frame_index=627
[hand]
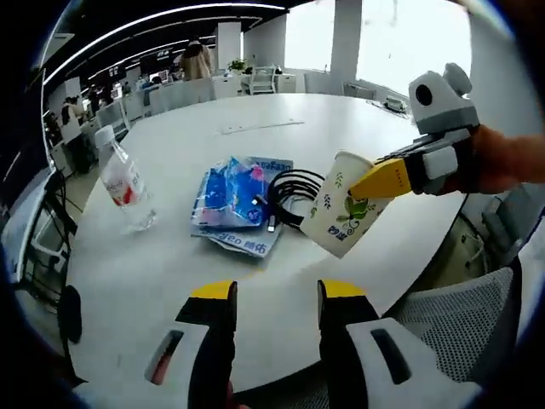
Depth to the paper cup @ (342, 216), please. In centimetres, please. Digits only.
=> 13.6
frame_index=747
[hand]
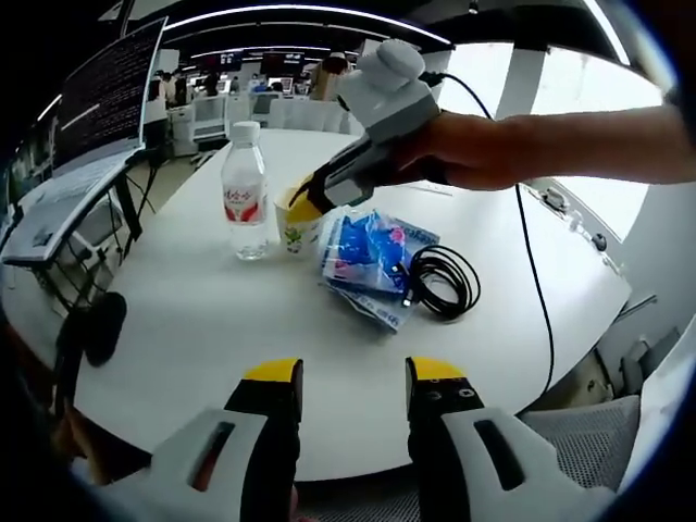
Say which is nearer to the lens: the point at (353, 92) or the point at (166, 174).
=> point at (353, 92)
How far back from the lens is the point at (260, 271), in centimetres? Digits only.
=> 27.8
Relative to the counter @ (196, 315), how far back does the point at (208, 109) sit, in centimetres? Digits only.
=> 167.6
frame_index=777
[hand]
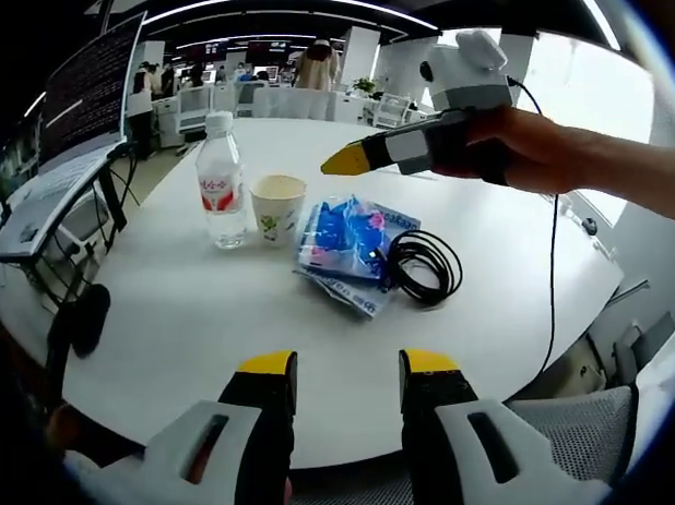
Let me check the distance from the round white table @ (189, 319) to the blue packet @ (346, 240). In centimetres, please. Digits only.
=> 20.4
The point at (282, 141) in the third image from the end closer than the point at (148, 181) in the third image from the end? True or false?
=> false
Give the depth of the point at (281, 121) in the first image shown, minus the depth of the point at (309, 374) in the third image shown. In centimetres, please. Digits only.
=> 40.5
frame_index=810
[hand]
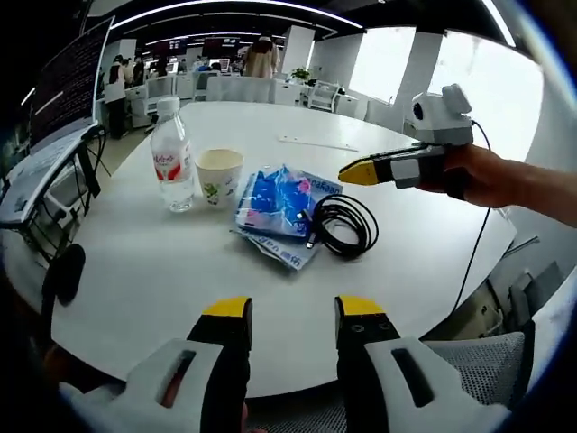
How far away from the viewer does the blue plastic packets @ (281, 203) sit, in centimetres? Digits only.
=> 26.0
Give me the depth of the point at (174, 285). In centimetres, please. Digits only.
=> 18.5
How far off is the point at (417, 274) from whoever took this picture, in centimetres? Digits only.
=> 26.6
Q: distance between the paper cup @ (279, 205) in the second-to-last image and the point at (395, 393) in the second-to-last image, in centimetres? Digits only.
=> 23.6
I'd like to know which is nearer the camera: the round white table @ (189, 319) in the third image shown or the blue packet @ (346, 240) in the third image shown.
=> round white table
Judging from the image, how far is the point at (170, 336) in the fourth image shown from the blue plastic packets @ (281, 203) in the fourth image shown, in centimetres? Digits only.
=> 21.9
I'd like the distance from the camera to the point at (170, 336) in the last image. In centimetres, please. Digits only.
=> 14.1
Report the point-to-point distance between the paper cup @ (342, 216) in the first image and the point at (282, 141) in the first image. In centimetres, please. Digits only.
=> 37.8
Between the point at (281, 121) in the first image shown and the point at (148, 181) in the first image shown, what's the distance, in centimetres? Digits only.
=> 47.1
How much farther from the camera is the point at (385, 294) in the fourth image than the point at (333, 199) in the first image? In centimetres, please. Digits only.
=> 9.1
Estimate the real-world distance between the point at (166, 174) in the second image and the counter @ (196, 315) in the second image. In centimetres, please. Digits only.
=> 304.4
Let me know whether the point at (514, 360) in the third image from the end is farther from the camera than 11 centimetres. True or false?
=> true
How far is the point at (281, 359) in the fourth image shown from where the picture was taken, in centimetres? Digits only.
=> 15.4
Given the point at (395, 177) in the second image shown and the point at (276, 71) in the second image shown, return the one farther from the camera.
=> point at (276, 71) in the second image shown
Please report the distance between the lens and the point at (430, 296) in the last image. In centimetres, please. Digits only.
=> 23.6
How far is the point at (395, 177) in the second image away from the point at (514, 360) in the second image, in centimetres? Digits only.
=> 28.2
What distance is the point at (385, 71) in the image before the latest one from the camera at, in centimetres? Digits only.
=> 457.8
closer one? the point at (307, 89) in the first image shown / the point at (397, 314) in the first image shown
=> point at (397, 314) in the first image shown
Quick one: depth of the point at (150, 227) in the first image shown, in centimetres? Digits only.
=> 24.4
